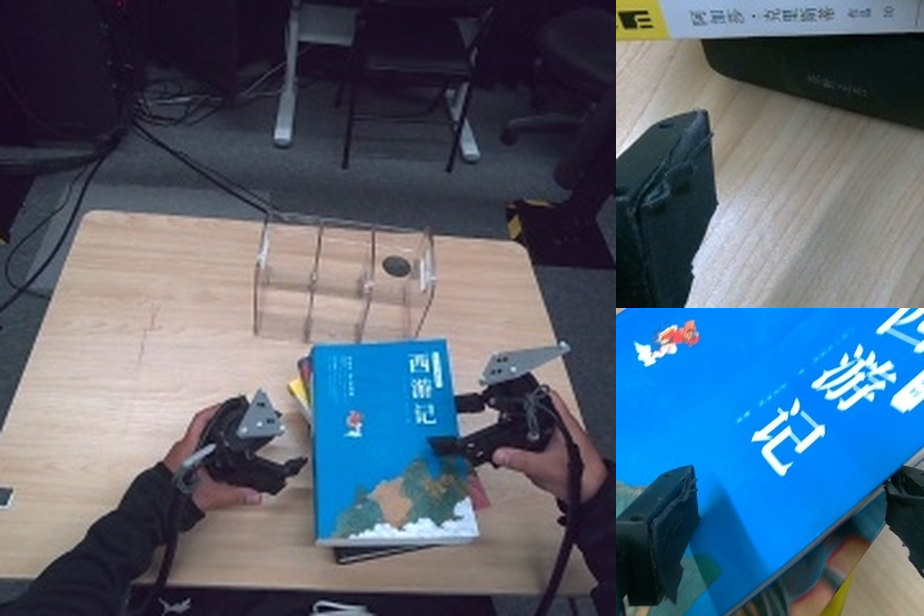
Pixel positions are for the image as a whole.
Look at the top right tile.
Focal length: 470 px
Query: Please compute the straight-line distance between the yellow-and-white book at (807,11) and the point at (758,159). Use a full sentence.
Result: The Euclidean distance from the yellow-and-white book at (807,11) to the point at (758,159) measures 0.053 meters.
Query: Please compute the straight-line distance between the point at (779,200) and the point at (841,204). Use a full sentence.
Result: The Euclidean distance from the point at (779,200) to the point at (841,204) measures 0.018 meters.
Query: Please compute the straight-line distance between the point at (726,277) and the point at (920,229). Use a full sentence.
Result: The Euclidean distance from the point at (726,277) to the point at (920,229) measures 0.055 meters.
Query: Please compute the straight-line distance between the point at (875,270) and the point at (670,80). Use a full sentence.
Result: The Euclidean distance from the point at (875,270) to the point at (670,80) measures 0.095 meters.
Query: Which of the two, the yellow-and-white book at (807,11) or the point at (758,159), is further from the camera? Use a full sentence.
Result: When the yellow-and-white book at (807,11) and the point at (758,159) are compared by camera distance, the farther is the point at (758,159).
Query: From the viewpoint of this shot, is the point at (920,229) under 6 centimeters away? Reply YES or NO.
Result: NO
